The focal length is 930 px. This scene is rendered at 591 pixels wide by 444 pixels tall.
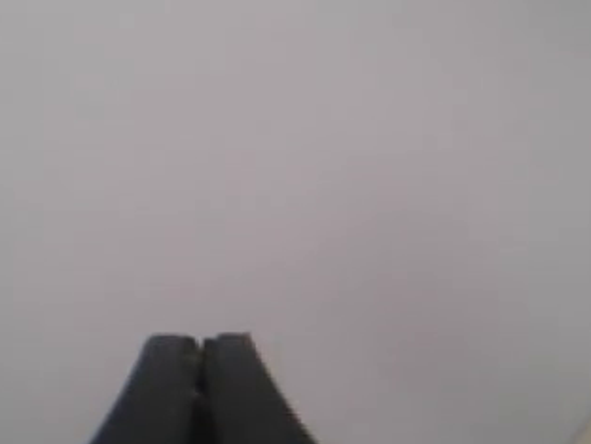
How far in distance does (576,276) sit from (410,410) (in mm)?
166

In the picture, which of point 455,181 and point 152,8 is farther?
point 455,181

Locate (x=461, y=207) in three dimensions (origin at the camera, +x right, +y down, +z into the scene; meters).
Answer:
(0.119, -0.011, 0.696)

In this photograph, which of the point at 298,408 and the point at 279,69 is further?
the point at 298,408

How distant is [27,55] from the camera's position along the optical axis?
0.66 m

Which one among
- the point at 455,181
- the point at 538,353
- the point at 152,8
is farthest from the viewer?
the point at 538,353

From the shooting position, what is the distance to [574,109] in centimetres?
66.3

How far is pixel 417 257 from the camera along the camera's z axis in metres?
0.71

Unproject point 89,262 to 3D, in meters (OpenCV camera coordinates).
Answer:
(-0.159, 0.032, 0.716)

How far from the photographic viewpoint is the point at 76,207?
69.9 centimetres

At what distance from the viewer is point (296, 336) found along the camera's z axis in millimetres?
743

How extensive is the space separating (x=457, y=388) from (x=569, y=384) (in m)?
0.08

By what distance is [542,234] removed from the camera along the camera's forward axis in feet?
2.30

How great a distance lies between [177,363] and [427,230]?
0.61 m

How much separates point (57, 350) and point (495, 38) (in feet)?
1.34

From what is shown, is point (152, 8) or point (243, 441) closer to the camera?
point (243, 441)

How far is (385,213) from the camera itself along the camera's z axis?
699 mm

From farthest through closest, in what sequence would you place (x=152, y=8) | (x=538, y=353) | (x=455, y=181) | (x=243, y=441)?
(x=538, y=353) > (x=455, y=181) > (x=152, y=8) > (x=243, y=441)

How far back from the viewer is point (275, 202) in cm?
69.6

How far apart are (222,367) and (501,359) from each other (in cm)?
66.4

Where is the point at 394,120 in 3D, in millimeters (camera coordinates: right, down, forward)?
(70, -72, 671)

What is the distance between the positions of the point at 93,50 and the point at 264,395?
1.936 feet

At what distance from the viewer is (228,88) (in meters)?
0.66
